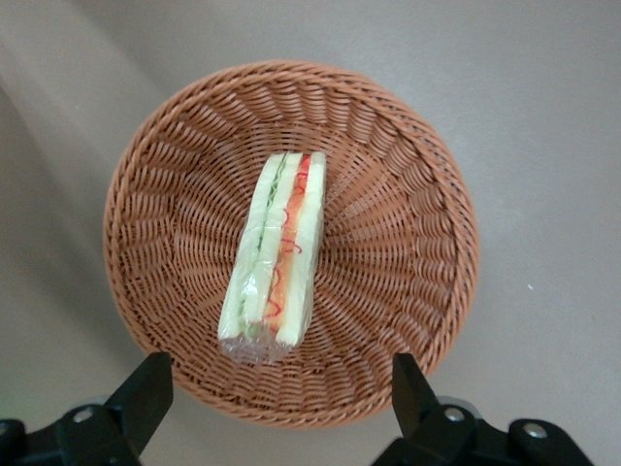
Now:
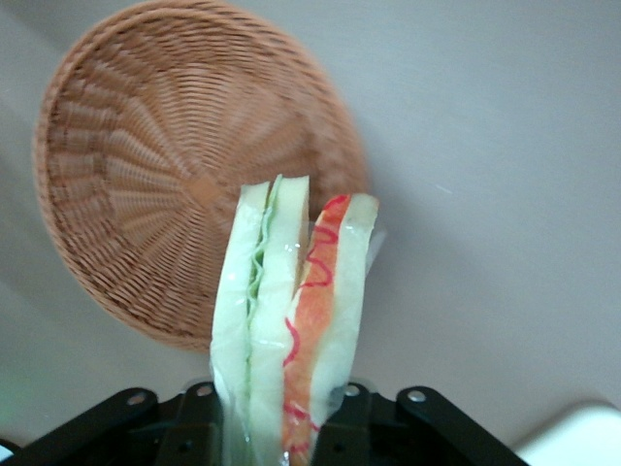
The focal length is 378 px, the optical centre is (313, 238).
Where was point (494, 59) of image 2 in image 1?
[601, 174]
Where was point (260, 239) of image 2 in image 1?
moved
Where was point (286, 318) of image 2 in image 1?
moved
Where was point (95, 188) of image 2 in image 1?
[161, 230]
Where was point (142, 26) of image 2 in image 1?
[266, 84]
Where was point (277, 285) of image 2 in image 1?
moved
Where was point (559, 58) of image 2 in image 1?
out of view
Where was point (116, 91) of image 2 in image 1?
[211, 136]
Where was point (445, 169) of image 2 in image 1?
[533, 268]
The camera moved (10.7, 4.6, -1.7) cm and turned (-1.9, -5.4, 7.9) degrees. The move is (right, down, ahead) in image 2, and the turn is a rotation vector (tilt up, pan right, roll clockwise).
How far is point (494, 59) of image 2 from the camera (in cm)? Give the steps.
In image 1: (601, 174)
Lens distortion: small
Without the rotation = (601, 174) rotated by (1.9, 5.4, -7.9) degrees = (651, 110)
Parallax in x = 651 − 494 = 157 px
Pixels from centre = 651 − 313 = 338 px
Depth = (focal length × move right − pixels from centre × move ahead) ÷ parallax = (378 × 10.7 − 338 × (-1.7)) ÷ 157 = (4044.6 − (-574.6)) ÷ 157 = 4619.2 ÷ 157 = 29.4 cm
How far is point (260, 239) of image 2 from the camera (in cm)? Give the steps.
In image 1: it moved, so can't triangulate
Depth by eye ≈ 12.5 cm
